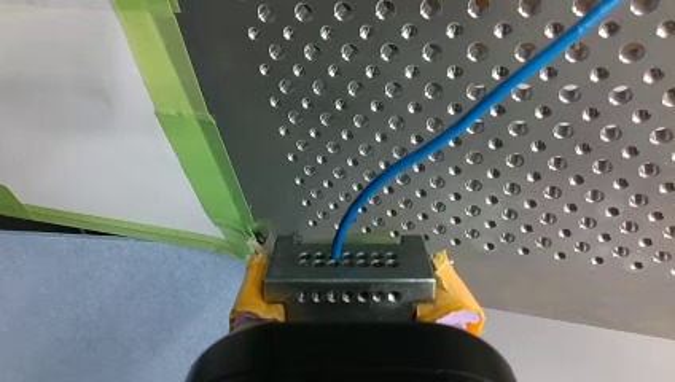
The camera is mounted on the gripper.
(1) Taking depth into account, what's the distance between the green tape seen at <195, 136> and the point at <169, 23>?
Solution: 80 millimetres
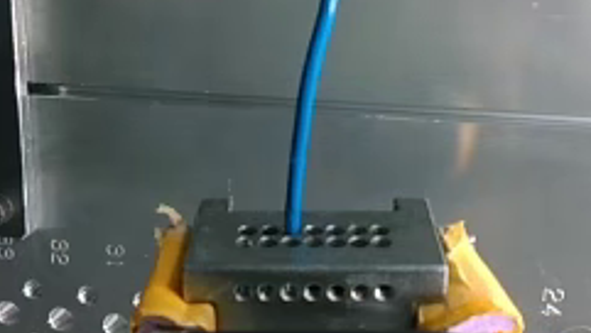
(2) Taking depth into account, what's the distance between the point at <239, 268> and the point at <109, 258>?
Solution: 138 millimetres
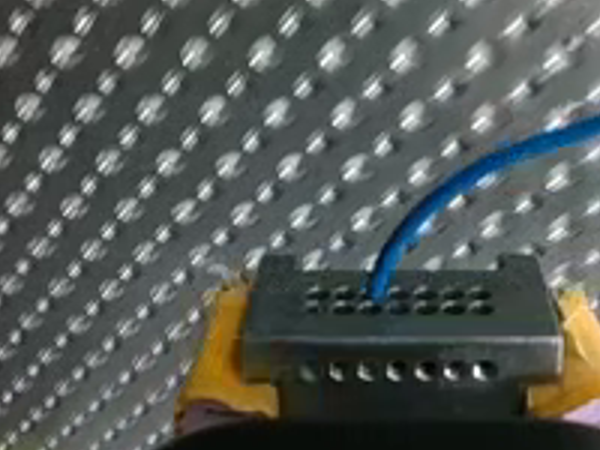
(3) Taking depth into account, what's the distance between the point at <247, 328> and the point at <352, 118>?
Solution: 139 millimetres
